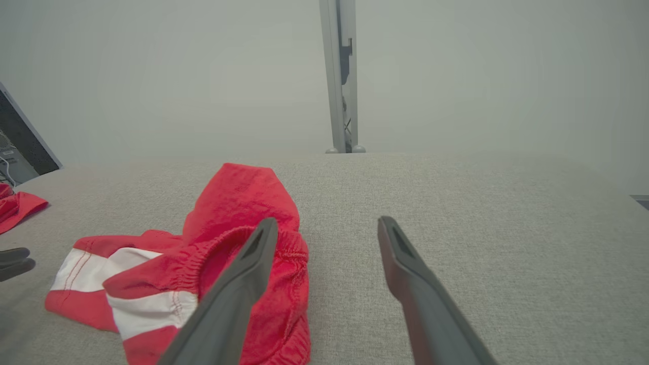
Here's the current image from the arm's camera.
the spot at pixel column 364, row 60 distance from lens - 0.582 m.
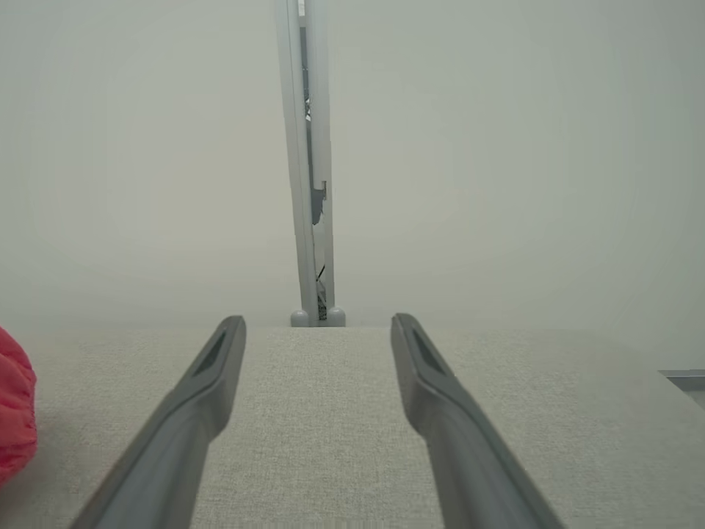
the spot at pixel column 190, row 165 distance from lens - 0.643 m.
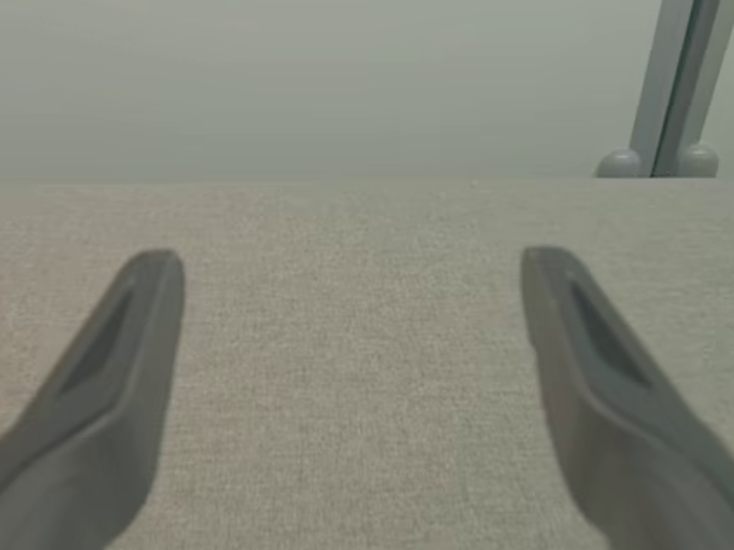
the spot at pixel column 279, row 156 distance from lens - 0.728 m.
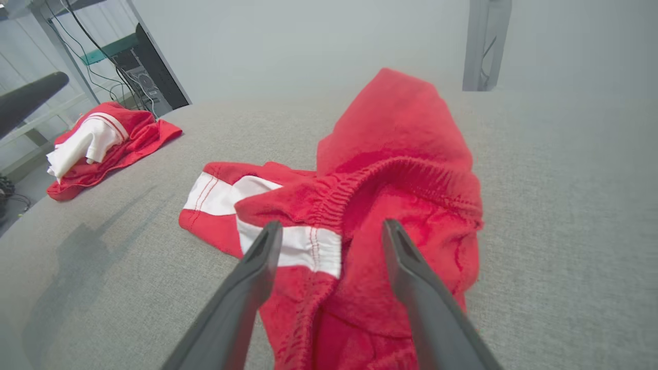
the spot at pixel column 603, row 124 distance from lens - 0.217 m.
